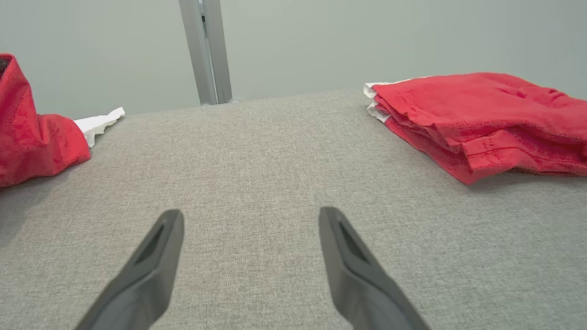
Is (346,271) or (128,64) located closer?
(346,271)

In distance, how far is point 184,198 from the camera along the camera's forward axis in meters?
0.252

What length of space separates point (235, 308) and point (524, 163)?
8.48 inches

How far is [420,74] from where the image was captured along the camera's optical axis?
79.7cm

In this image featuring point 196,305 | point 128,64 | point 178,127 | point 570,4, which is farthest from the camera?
point 570,4

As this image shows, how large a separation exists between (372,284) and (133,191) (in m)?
0.232

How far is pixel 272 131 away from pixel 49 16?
570mm

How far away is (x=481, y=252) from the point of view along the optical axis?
0.216 m

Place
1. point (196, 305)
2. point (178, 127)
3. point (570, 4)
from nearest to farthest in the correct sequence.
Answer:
point (196, 305) < point (178, 127) < point (570, 4)

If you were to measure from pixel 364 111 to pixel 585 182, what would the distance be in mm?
187

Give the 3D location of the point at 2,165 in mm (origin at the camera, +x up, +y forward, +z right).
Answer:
(1, 233, -227)

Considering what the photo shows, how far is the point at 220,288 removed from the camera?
0.616 feet

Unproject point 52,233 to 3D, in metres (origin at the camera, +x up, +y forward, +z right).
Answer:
(-0.049, 0.221, -0.176)

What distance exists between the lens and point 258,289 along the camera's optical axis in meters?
0.188

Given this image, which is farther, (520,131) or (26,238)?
(520,131)

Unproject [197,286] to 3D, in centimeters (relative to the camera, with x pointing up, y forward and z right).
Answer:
(-7.1, 18.8, -5.5)

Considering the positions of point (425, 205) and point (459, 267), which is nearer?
point (459, 267)

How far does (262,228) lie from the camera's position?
22.7 centimetres

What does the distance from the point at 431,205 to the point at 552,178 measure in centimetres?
10.1

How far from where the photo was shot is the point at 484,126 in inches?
10.26

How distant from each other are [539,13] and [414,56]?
250mm

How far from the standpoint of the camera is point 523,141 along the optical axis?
0.262 metres

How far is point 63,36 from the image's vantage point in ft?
2.039
